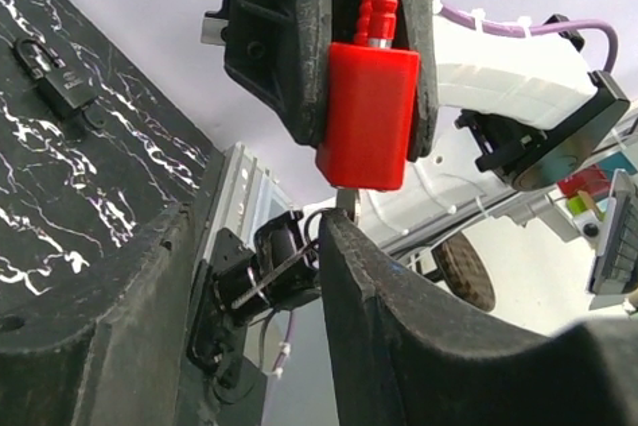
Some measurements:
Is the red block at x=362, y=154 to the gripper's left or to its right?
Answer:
Right.
